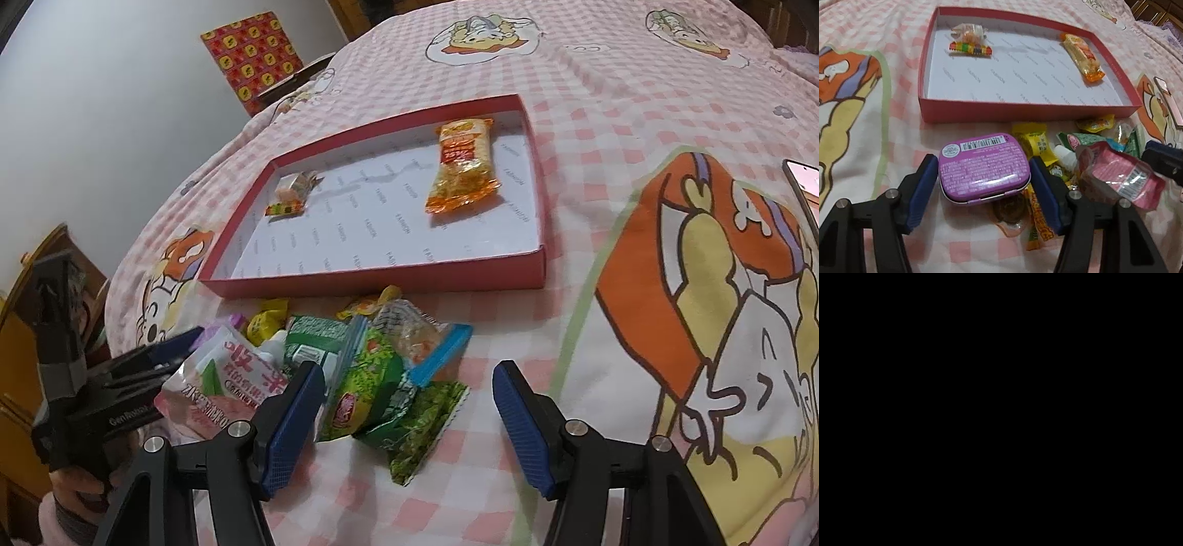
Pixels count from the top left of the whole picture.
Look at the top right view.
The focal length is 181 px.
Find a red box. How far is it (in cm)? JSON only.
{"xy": [1019, 113], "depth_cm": 15.3}
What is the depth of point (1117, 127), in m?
0.158
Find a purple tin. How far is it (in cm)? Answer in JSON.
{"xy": [984, 168], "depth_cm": 10.6}
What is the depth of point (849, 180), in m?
0.108
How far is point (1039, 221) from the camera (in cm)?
10.6
